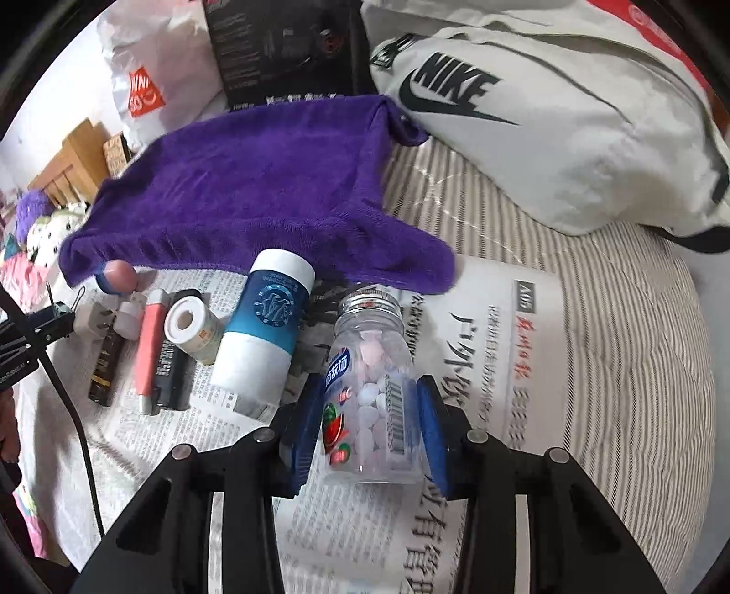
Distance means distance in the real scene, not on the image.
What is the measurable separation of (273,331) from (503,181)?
20.5cm

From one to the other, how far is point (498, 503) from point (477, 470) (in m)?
0.014

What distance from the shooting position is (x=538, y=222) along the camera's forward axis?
0.193 metres

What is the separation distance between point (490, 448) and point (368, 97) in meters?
0.307

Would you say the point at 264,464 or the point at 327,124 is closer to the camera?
the point at 264,464

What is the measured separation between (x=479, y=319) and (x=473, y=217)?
0.090m

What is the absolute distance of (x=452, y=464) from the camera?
66 mm

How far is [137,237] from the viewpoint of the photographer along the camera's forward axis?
15.3 centimetres

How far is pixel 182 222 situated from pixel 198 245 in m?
0.078

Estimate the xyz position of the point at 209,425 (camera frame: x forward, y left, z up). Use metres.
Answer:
(0.127, 0.089, -0.063)

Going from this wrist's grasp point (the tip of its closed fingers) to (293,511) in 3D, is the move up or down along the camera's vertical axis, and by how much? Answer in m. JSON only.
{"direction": "down", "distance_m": 0.058}

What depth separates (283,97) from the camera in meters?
0.298

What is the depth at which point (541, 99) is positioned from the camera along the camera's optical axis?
119 mm

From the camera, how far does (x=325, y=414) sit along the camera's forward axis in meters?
0.097

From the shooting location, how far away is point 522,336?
13.8 centimetres

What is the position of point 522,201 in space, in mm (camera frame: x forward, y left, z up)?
(191, -122, 88)

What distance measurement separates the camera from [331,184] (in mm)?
205

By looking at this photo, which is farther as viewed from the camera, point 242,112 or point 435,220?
point 242,112

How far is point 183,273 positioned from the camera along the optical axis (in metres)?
0.178

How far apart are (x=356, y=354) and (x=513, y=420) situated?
3.47 inches

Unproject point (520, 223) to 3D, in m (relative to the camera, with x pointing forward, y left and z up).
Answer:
(0.191, -0.117, 0.069)

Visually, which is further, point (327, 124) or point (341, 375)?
point (327, 124)

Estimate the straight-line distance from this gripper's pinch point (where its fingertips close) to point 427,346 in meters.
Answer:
0.036

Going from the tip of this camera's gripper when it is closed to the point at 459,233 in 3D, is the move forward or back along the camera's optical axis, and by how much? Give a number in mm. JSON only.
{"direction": "forward", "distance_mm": 55}

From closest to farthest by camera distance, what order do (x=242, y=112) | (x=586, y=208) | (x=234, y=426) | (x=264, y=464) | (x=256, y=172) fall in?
(x=264, y=464) → (x=234, y=426) → (x=586, y=208) → (x=256, y=172) → (x=242, y=112)

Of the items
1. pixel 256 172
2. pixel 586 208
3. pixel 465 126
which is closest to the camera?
pixel 586 208

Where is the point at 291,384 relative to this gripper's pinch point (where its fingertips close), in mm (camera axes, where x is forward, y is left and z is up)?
(10, 43, -2)
